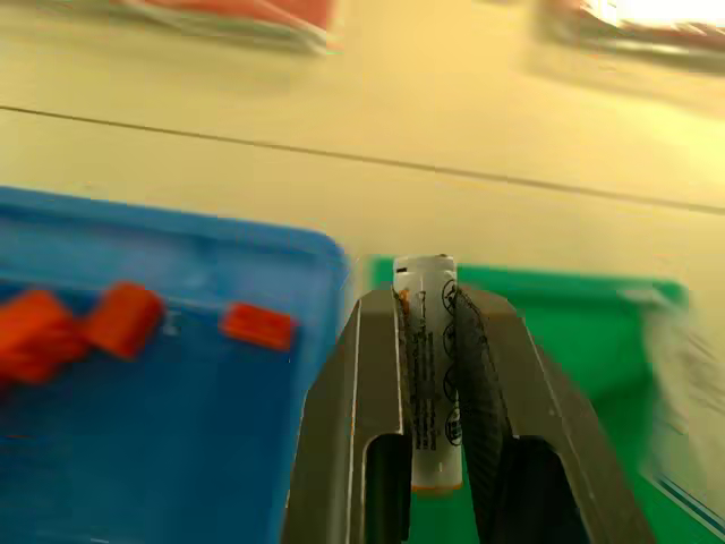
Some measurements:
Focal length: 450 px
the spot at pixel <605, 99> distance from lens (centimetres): 32.2
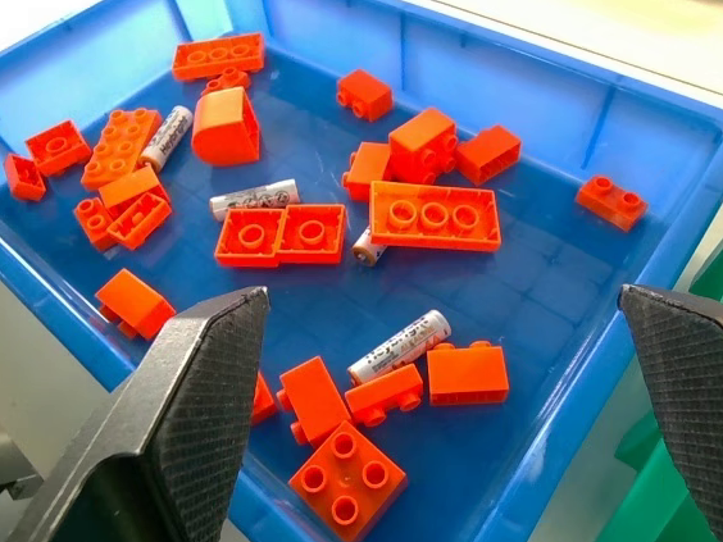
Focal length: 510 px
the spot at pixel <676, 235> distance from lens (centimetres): 17.5
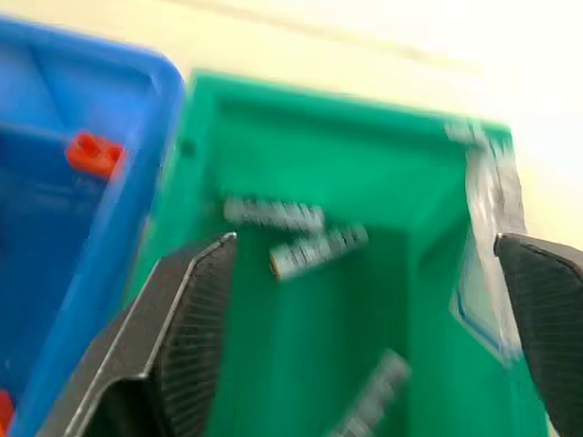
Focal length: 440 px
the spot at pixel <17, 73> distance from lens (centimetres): 17.7
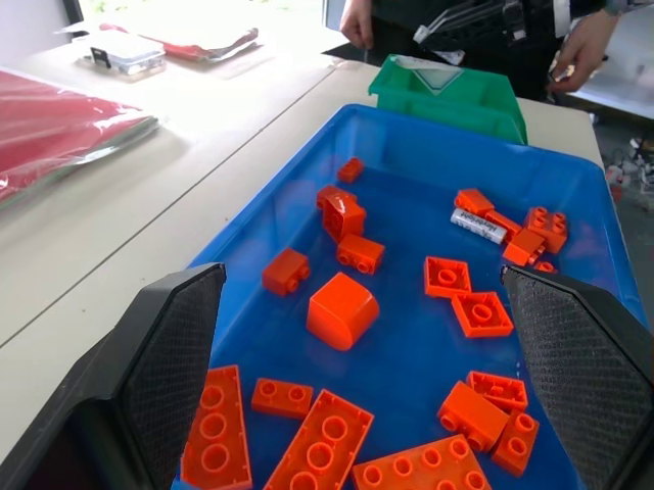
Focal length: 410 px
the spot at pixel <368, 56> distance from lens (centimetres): 75.4
